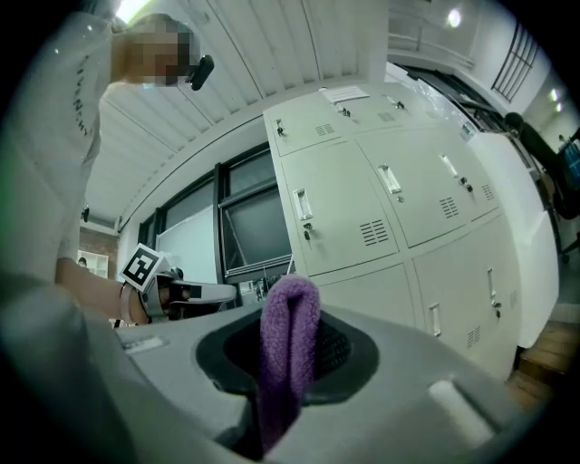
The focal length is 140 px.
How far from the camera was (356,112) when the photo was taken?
1.510 ft

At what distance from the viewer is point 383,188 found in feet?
1.199

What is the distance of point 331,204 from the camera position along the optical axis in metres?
0.401

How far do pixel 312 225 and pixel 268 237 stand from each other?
96.9 cm

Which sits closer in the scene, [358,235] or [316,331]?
[316,331]

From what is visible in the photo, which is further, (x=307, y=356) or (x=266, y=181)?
(x=266, y=181)

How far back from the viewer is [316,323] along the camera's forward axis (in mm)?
72

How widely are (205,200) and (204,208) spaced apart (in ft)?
0.456

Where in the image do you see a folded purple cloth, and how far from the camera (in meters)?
[290, 343], 0.067 meters

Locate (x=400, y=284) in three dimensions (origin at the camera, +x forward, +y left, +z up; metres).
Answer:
(0.295, -0.291, -0.138)

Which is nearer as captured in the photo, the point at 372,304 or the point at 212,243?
the point at 372,304

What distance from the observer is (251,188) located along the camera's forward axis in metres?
1.405

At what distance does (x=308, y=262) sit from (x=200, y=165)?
6.969ft

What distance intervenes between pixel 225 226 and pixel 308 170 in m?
1.281

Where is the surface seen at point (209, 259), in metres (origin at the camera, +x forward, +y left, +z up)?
(1.443, 0.947, -0.319)

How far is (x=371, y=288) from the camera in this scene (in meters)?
0.316

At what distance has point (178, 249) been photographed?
167.8cm

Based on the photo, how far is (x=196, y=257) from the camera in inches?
60.01
